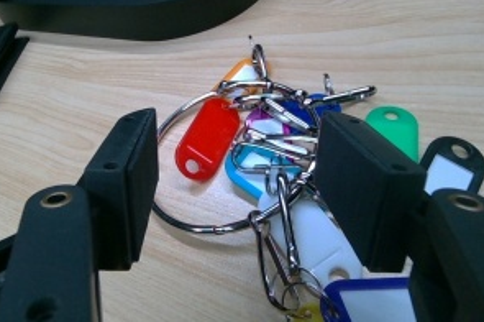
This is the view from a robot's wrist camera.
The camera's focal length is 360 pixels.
Q1. Would it be wrong to deny that the green tag at <391, 120> is to the left of the red tag at <204, 145>, from the camera's perspective? Answer in JSON.
A1. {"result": "no"}

Q2. If the green tag at <391, 120> were nudged slightly to the right from the camera's view, would the green tag at <391, 120> and the red tag at <204, 145> end up further apart or closer together? Answer in JSON.
A2. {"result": "further apart"}

